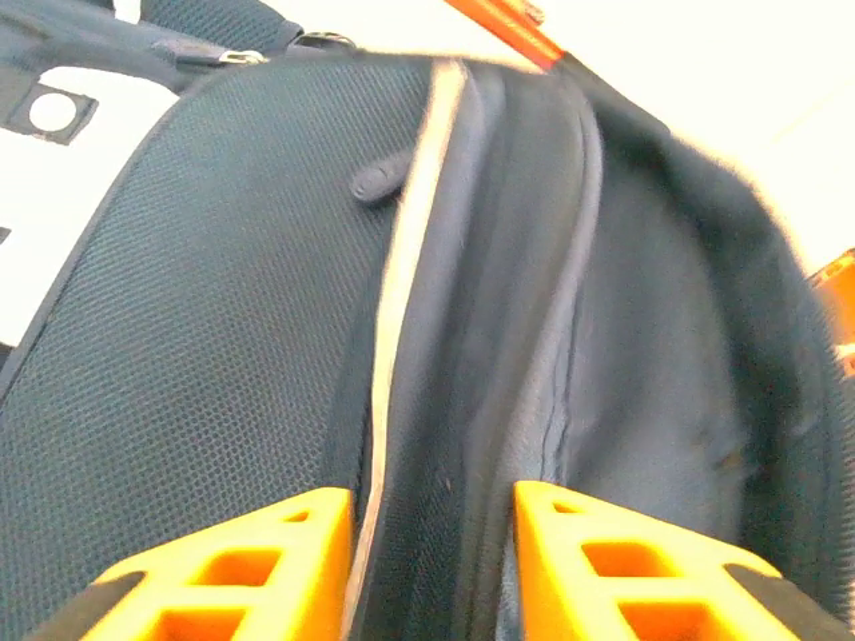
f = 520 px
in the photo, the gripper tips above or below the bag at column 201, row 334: below
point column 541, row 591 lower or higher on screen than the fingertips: lower
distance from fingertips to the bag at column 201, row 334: 9.9 centimetres
